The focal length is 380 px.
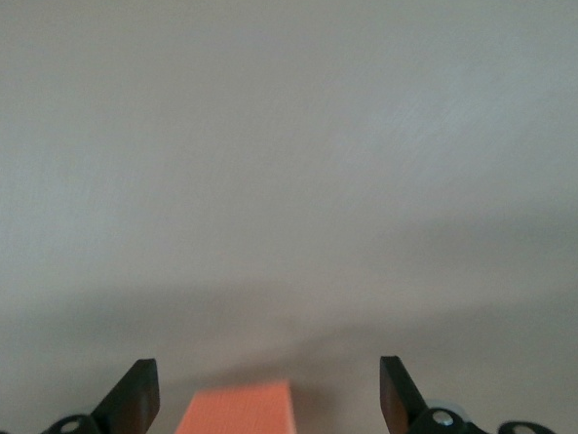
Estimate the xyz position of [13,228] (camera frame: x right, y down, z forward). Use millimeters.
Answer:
(-176, 8, 241)

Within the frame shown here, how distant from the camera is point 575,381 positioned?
24.3 centimetres

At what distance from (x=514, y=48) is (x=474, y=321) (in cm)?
17.9

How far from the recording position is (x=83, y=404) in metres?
0.241

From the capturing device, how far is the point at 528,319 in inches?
9.55

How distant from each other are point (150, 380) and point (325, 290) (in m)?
0.126

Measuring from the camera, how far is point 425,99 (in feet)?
0.793

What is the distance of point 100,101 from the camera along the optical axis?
0.241 metres

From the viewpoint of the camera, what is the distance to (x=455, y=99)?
242 mm

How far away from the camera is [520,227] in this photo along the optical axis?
24.2 cm

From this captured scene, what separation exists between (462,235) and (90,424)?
0.223 meters

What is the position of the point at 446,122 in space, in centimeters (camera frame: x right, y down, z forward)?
(10.2, -6.1, 24.2)

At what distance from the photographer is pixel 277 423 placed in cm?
19.1

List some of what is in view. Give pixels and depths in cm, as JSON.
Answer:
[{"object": "orange block", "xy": [232, 418], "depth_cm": 19.7}]

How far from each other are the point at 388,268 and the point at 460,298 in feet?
0.170
